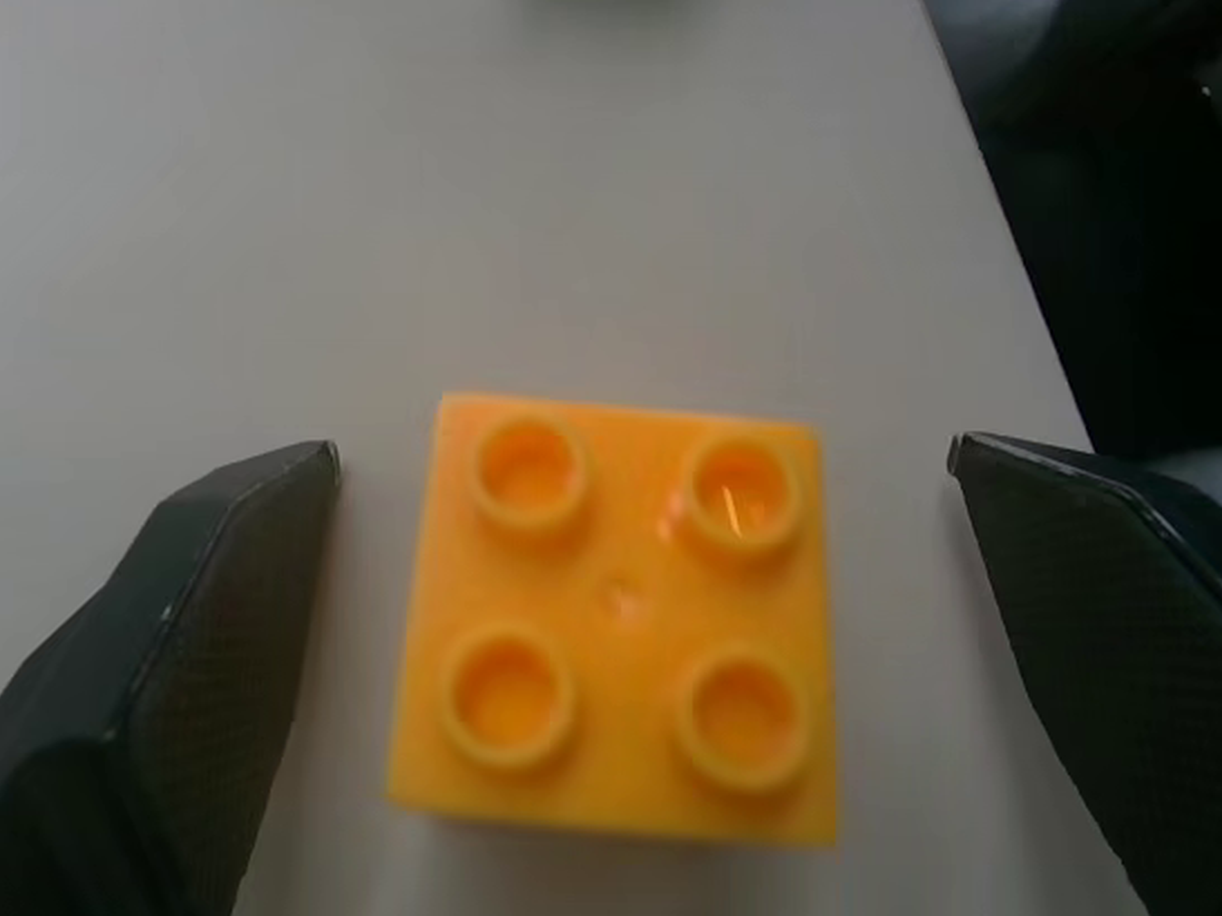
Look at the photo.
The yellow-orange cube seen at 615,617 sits 7 cm from the camera.
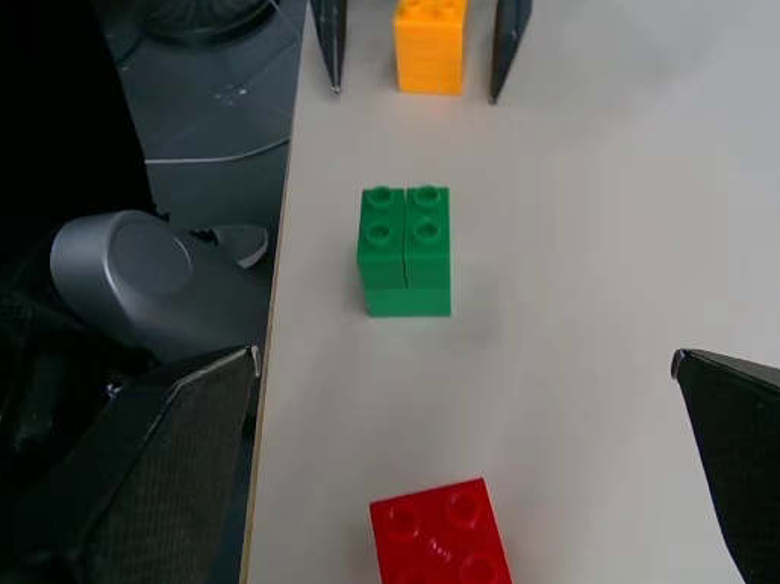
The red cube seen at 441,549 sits 15 cm from the camera.
